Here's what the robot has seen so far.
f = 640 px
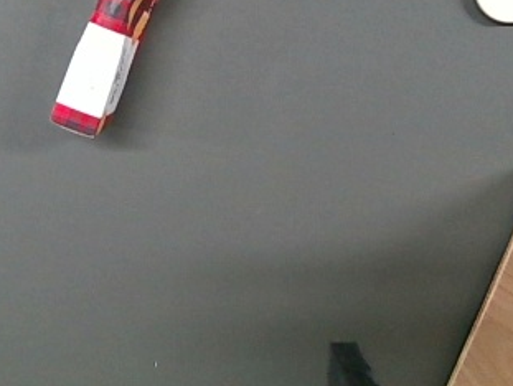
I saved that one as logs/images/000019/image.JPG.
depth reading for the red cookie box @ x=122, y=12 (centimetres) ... 50.3
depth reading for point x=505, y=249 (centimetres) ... 69.0
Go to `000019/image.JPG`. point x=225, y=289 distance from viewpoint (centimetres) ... 66.6
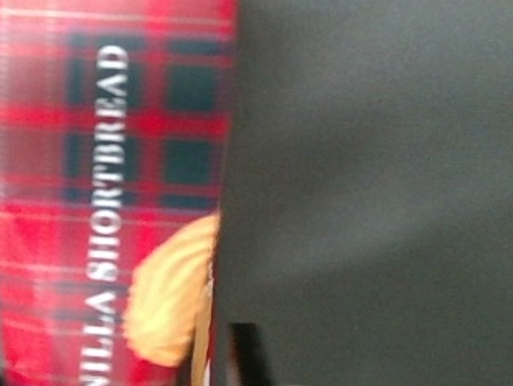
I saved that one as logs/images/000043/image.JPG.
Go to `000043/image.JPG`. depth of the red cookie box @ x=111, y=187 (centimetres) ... 10.3
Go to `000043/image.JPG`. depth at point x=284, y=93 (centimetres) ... 19.8
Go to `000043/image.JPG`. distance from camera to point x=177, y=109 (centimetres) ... 10.1
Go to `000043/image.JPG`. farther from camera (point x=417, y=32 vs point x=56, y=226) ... point x=417, y=32
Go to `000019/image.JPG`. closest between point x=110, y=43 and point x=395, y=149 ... point x=110, y=43
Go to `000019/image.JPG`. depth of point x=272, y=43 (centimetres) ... 62.2
